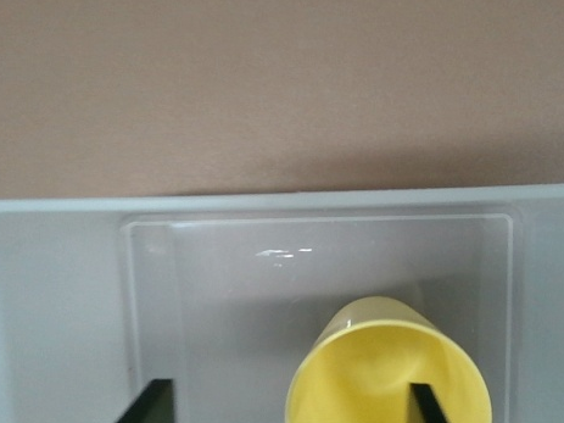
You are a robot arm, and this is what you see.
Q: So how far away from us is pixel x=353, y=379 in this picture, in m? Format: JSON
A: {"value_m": 0.246}
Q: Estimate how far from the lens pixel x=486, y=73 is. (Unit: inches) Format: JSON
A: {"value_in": 9.4}
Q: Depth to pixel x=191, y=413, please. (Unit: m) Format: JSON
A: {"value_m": 0.273}
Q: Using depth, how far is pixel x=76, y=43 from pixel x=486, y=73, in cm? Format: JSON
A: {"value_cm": 22.1}
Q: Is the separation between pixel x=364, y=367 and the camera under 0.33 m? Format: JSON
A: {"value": true}
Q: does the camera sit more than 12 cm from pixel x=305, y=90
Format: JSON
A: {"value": true}
